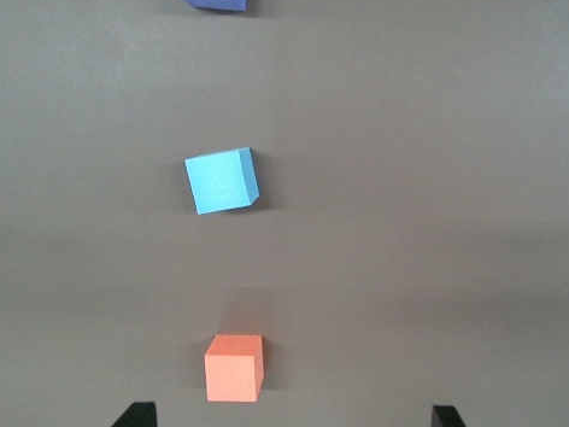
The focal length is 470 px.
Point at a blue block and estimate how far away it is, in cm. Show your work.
Pixel: (223, 182)
Opposite edges: (217, 153), (228, 209)
Size in the image = √((228 - 217)² + (209 - 153)²) = 57 px
Actual size ≈ 6.0 cm
Depth = focal length · actual size / size in the image = 470 · 6.0 / 57 = 49.5 cm
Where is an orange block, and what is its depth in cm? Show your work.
Pixel: (234, 355)
Opposite edges: (234, 335), (234, 401)
Size in the image = 401 - 335 = 66 px
Actual size ≈ 8.1 cm
Depth = focal length · actual size / size in the image = 470 · 8.1 / 66 = 57.7 cm
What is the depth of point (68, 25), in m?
0.52
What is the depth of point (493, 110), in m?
0.54
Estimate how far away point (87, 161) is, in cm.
55.9
